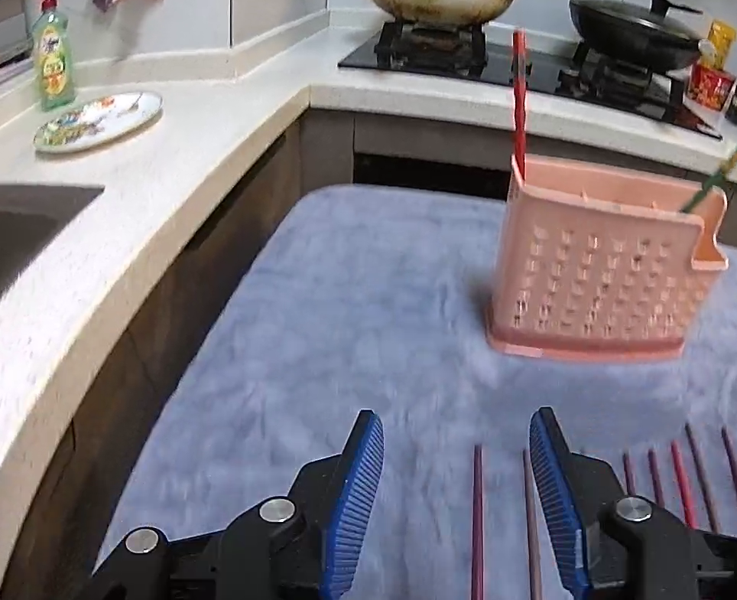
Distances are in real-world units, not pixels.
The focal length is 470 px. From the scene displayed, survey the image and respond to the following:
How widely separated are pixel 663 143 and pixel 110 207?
79.8 cm

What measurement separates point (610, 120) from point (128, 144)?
73.8cm

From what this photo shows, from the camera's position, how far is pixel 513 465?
0.293m

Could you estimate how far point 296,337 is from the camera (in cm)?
38.7

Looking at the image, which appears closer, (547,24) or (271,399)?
(271,399)

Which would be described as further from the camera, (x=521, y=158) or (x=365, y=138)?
(x=365, y=138)

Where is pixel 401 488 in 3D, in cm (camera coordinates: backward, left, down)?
(-28.5, -1.8, 12.1)

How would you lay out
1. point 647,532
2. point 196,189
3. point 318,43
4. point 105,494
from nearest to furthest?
point 647,532 < point 105,494 < point 196,189 < point 318,43

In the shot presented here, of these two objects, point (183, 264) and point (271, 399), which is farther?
point (183, 264)

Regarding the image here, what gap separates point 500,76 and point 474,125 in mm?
177

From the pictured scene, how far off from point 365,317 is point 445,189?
47.1 centimetres

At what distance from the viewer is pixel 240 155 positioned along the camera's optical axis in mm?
518

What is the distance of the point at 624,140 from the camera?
0.658m

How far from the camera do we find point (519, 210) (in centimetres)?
29.6

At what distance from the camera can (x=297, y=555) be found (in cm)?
7.2

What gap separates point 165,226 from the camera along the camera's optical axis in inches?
15.29

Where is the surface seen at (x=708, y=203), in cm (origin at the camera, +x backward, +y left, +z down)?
(-30.8, -27.6, -8.2)

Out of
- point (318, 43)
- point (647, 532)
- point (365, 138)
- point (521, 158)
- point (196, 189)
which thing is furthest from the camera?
point (318, 43)

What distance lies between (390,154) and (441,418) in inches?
22.06

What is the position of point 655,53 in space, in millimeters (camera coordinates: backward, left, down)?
(-705, -542, -495)

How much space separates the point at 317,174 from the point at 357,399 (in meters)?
0.577

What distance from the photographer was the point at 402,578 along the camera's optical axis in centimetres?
23.9

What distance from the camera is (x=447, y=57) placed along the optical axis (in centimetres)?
84.8
